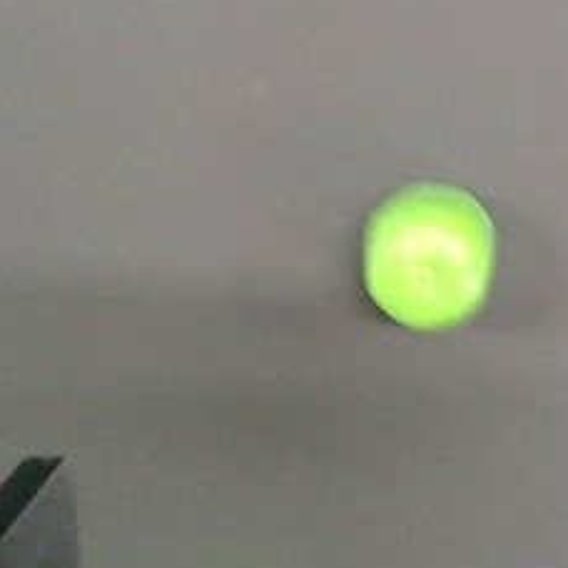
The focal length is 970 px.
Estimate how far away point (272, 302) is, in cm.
55.8
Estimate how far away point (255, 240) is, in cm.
55.3
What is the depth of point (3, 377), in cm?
57.2
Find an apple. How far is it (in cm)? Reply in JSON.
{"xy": [427, 255], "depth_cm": 48.5}
